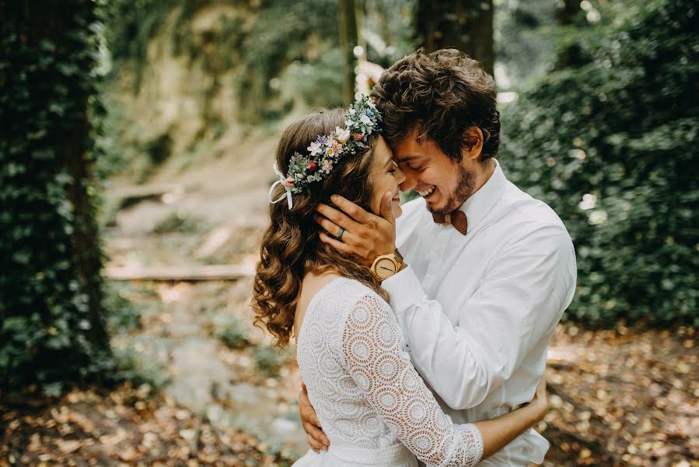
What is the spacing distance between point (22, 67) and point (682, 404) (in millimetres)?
5983

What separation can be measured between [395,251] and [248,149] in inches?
587

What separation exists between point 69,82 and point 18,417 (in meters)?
2.62

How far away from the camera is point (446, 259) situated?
210cm

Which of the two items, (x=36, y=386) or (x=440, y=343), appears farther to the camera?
(x=36, y=386)

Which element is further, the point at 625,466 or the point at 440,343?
the point at 625,466

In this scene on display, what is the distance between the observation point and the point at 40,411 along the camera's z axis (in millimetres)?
3607

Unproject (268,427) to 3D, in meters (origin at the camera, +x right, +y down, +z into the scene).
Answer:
(-0.75, 1.81, 4.36)

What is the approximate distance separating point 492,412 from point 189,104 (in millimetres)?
17896

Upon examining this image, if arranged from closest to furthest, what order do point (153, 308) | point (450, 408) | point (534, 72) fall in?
1. point (450, 408)
2. point (153, 308)
3. point (534, 72)

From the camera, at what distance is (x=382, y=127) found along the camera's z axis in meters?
2.02

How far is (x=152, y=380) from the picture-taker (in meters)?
4.56

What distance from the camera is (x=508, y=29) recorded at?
13.7 metres

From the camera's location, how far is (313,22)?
14.0 metres

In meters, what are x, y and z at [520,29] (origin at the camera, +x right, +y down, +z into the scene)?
(4.98, -5.94, 13.62)

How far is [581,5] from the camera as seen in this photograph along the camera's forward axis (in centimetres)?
773

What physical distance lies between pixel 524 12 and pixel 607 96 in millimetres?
9183

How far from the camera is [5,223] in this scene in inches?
144

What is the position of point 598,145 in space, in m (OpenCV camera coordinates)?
(3.16, -1.12, 5.95)

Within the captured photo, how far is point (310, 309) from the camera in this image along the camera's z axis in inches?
67.7

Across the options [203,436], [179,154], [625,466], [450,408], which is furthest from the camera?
[179,154]

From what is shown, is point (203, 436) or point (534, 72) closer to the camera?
point (203, 436)

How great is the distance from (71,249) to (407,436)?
136 inches
